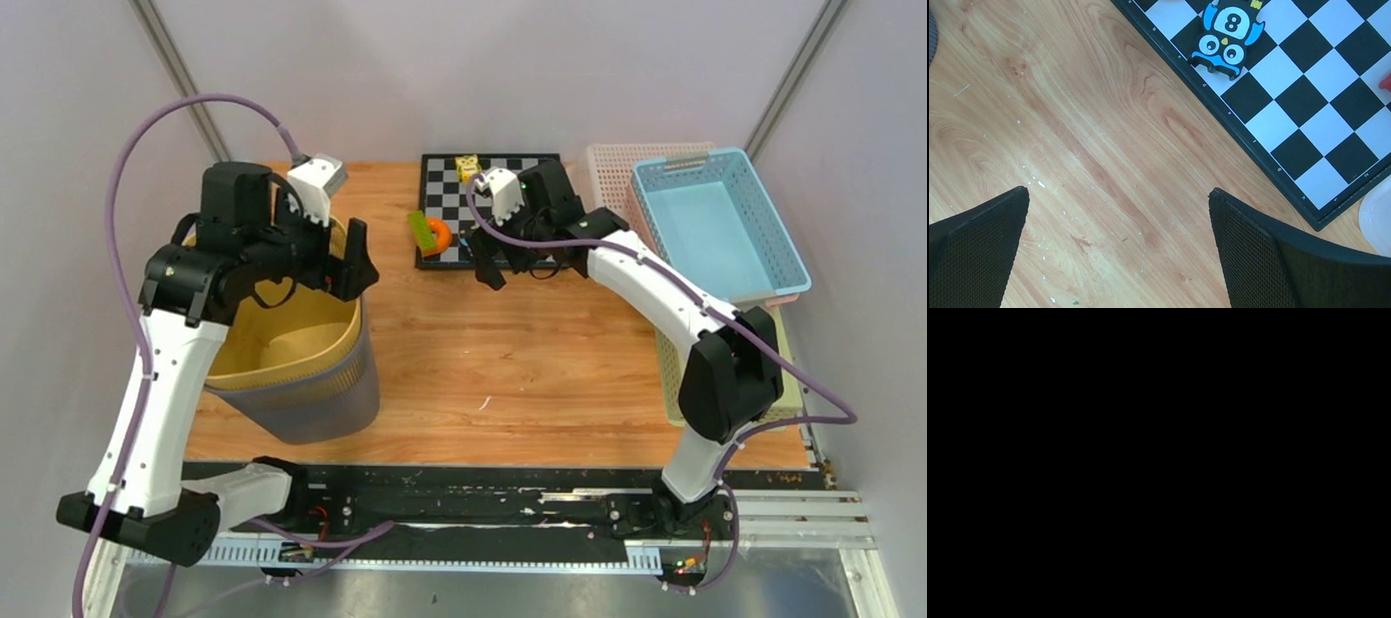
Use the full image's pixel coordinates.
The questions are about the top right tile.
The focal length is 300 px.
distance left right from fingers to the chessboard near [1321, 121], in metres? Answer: Roughly 0.185 m right.
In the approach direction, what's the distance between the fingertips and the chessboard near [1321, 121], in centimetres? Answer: 12.5 cm in the pointing direction.
